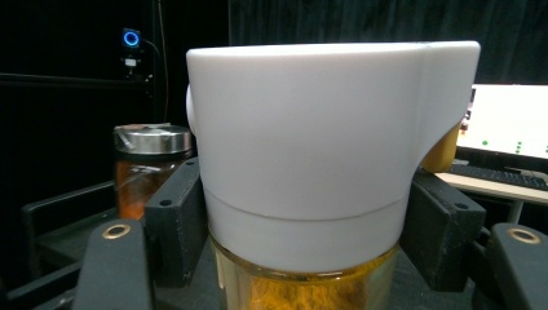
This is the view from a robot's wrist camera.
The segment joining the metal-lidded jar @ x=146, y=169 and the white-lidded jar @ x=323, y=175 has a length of 15.2 centimetres.
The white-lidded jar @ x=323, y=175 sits 5.8 centimetres from the camera.
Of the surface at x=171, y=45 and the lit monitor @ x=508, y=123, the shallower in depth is the surface at x=171, y=45.
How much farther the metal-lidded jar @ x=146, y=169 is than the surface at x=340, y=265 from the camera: 11.2 centimetres.
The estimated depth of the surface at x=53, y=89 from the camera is 90.7 centimetres.
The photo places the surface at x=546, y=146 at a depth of 134.9 centimetres.
